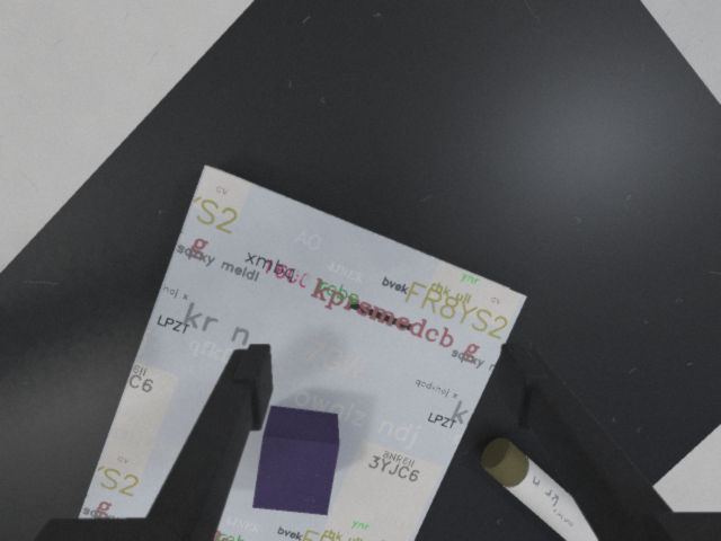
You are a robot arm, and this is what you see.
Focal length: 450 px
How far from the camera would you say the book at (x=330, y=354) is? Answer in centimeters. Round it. Around 20 centimeters.
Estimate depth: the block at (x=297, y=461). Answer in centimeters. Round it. Around 17 centimeters.
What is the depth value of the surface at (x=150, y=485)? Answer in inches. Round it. Around 8 inches.
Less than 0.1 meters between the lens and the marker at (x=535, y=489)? No.
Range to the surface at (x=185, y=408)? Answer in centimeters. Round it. Around 19 centimeters.
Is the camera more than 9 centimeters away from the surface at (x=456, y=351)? Yes.
